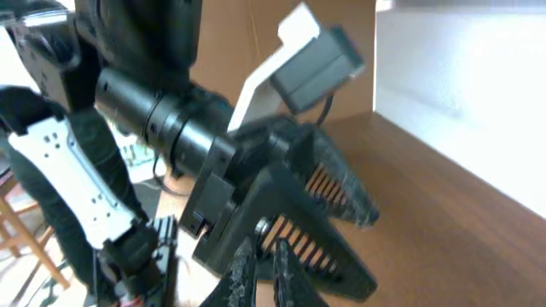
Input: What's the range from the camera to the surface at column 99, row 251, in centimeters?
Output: Around 41.9 centimeters.
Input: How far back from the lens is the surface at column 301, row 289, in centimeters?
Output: Maybe 6.1 centimeters.
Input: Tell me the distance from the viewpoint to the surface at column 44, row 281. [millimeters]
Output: Maybe 1699 millimeters.
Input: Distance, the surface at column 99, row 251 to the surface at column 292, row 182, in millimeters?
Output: Looks like 420 millimeters.
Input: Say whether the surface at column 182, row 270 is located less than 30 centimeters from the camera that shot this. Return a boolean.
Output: False
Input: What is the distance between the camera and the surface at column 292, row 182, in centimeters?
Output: Somewhere near 12.8 centimeters.
